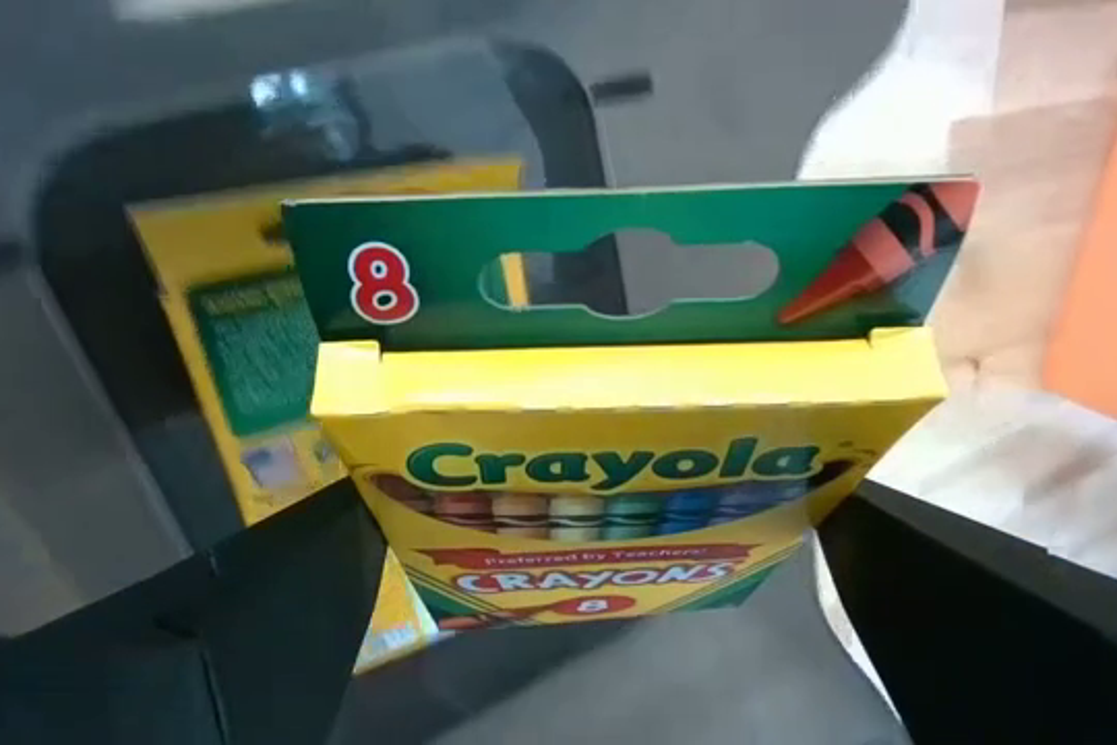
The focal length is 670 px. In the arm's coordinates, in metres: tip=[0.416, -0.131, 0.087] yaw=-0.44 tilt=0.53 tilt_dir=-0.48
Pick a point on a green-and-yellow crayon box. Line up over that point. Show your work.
Green-and-yellow crayon box: pixel (600, 462)
Going straight down, the gripper lands at: (605, 494)
Gap right in the picture ≈ -0.014 m
Gap up in the picture ≈ 0.019 m
Picture right, in the arm's axes = (cos(yaw), sin(yaw)) = (cos(-0.44), sin(-0.44)) = (0.905, -0.426)
Picture up, in the arm's axes = (-sin(yaw), cos(yaw)) = (0.426, 0.905)
Move = gap right × picture right + gap up × picture up = -0.014 × (0.905, -0.426) + 0.019 × (0.426, 0.905) = (-0.005, 0.023) m
Goal = tip + move = (0.416, -0.131) + (-0.005, 0.023) = (0.411, -0.108) m
Length of the move = √((-0.005)² + 0.023²) = 0.024 m
Lined up before moving (within 0.02 m)? 0.024 ≥ 0.02, so no
